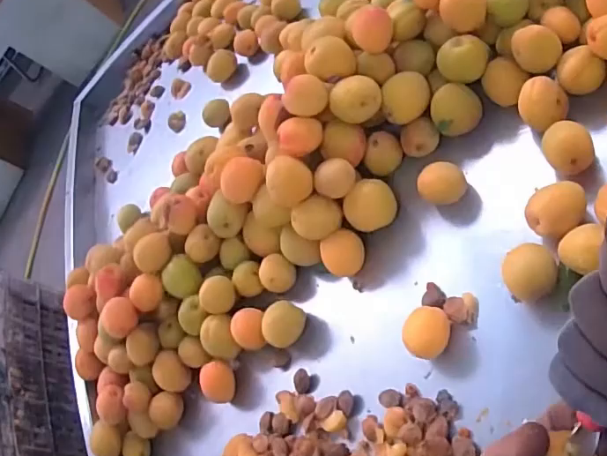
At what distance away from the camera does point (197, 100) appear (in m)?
0.831

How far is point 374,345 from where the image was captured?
1.532 ft

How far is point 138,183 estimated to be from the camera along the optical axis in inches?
33.26

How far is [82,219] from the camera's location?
2.892ft

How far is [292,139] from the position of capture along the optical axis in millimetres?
481

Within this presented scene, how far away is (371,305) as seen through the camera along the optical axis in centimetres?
48.7

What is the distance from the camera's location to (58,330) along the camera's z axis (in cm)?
90.5

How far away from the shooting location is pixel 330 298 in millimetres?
520
